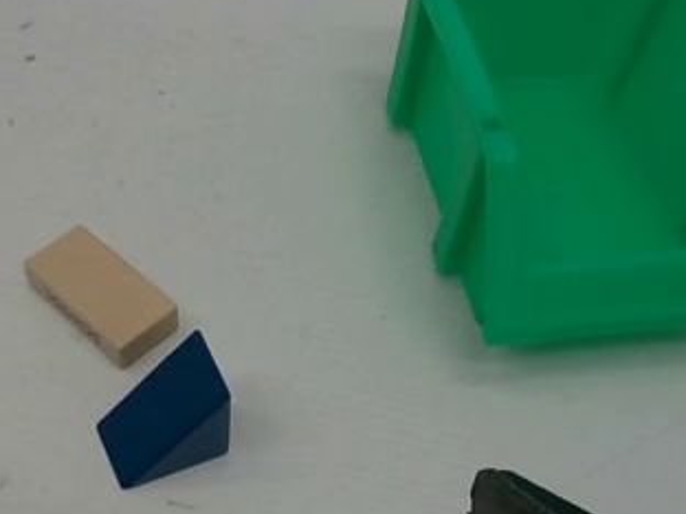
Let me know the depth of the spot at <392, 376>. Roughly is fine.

Roughly 33 cm.

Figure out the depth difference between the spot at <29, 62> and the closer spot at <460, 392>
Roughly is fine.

Roughly 8 cm.

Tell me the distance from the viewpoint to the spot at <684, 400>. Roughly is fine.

Roughly 34 cm.

